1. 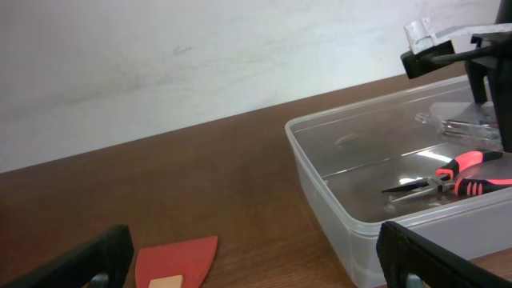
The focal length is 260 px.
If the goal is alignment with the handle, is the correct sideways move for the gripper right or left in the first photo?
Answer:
right
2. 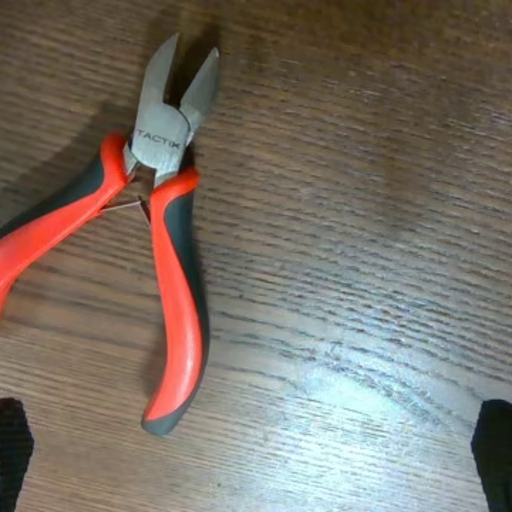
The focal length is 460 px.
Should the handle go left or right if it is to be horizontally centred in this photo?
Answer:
right
